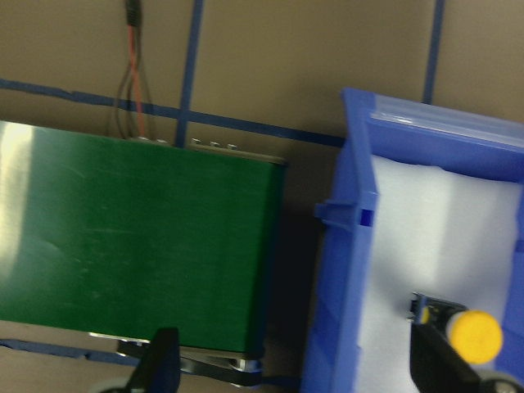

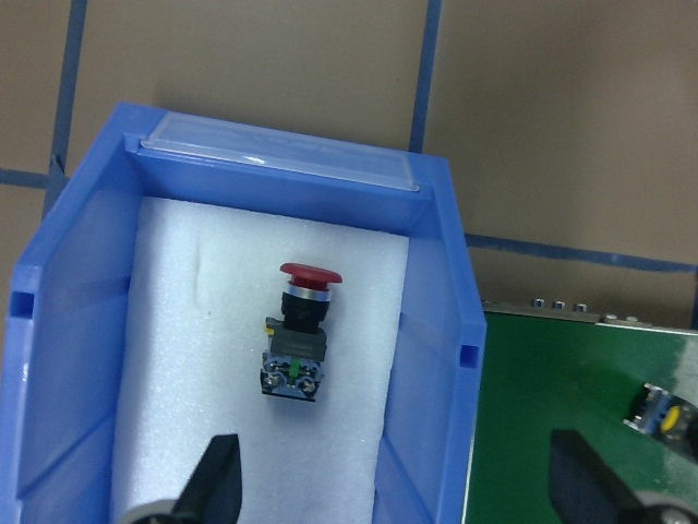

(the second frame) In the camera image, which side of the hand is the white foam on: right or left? left
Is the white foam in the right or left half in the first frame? right
